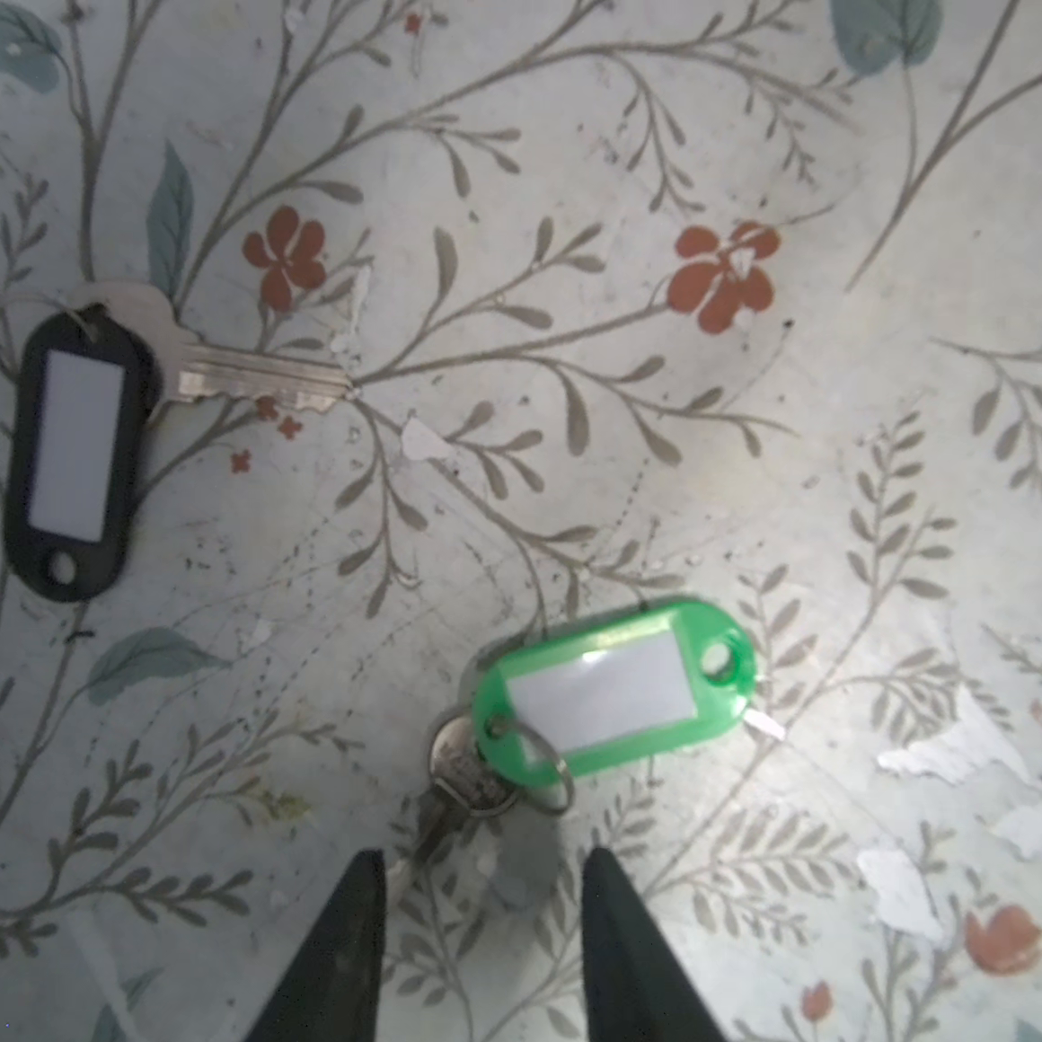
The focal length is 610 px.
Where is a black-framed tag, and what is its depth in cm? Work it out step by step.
Pixel: (85, 375)
Opposite edges: (43, 597), (104, 309)
Size in pixels = √((104 - 43)² + (597 - 309)²) = 294 px
Actual size ≈ 5.0 cm
Depth = focal length · actual size / size in pixels = 610 · 5.0 / 294 = 10.4 cm
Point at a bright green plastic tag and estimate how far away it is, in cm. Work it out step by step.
Pixel: (613, 690)
Opposite edges: (478, 733), (754, 653)
Size in pixels = √((754 - 478)² + (733 - 653)²) = 287 px
Actual size ≈ 4.9 cm
Depth = focal length · actual size / size in pixels = 610 · 4.9 / 287 = 10.4 cm
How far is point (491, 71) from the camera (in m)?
0.10
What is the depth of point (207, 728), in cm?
11.2
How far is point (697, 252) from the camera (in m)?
0.10
